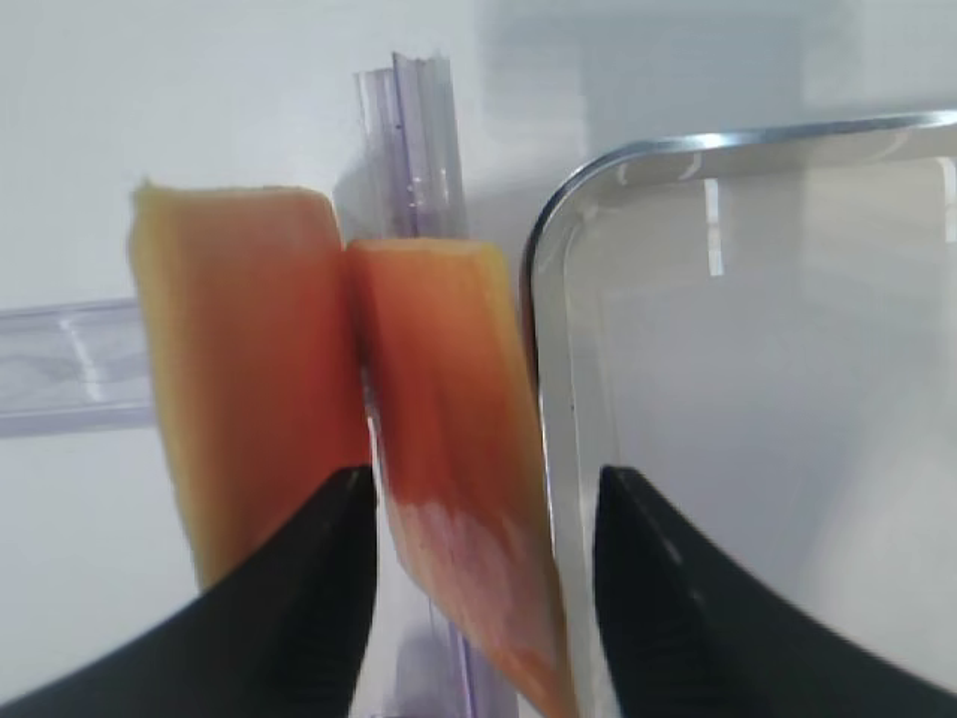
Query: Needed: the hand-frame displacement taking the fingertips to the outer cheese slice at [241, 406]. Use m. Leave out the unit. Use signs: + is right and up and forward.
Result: [-0.037, +0.019, -0.005]
